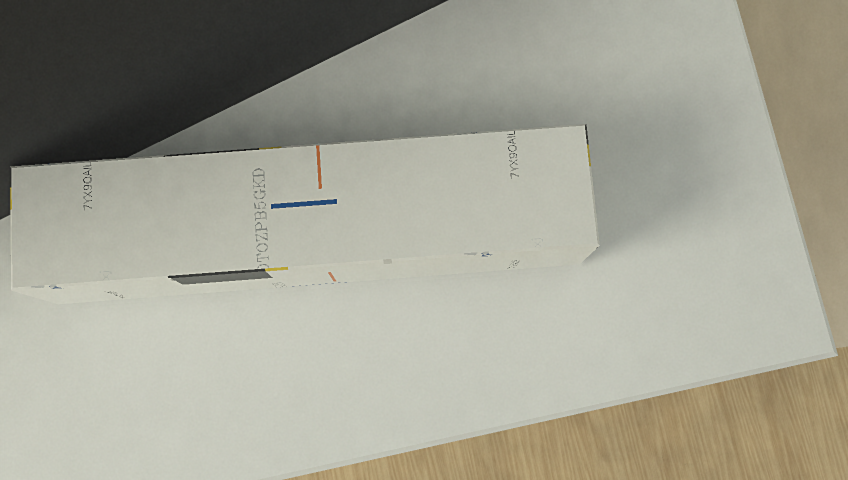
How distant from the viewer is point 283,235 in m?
0.331

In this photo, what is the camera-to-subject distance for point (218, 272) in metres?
0.329

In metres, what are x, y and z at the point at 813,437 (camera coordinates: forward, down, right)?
(1.083, 0.215, 0.424)

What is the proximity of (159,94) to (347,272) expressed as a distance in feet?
0.293

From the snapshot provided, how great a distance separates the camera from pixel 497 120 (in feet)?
1.262

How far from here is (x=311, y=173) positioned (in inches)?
13.18

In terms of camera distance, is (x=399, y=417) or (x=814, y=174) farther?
(x=814, y=174)

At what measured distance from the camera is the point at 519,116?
0.385 meters

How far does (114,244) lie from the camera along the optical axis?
33.1cm

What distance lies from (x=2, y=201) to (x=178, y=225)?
78 millimetres

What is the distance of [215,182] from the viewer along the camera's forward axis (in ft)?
1.096

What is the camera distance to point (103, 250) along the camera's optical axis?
0.330 m

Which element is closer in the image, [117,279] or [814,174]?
[117,279]

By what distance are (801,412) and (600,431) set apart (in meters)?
0.221

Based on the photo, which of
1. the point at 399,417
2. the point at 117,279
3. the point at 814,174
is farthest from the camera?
the point at 814,174

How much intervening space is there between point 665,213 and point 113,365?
215 millimetres

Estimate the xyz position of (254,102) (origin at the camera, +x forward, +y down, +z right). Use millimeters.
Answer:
(386, -53, -66)

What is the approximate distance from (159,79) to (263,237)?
6.3 centimetres

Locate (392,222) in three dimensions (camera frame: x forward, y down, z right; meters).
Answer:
(0.332, -0.006, -0.011)

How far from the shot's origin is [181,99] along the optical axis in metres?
0.356

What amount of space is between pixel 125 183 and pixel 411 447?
0.453 feet

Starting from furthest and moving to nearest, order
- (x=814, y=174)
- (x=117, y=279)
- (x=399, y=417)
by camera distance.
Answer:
1. (x=814, y=174)
2. (x=399, y=417)
3. (x=117, y=279)

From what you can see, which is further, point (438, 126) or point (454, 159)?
point (438, 126)
